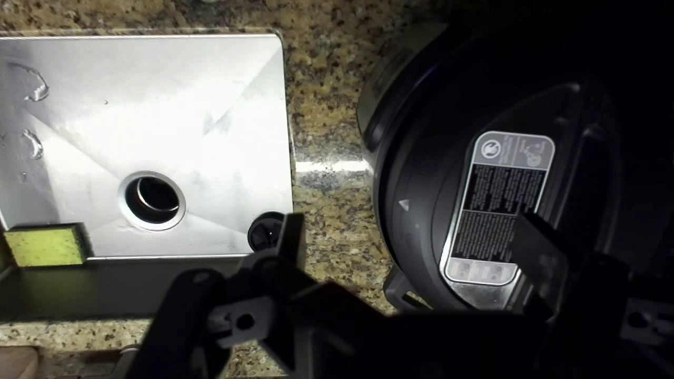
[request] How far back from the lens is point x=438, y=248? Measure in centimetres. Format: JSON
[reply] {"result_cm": 25.3}
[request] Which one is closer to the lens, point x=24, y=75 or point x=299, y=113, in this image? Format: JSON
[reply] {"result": "point x=299, y=113"}
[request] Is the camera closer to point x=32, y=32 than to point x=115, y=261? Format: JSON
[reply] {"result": true}
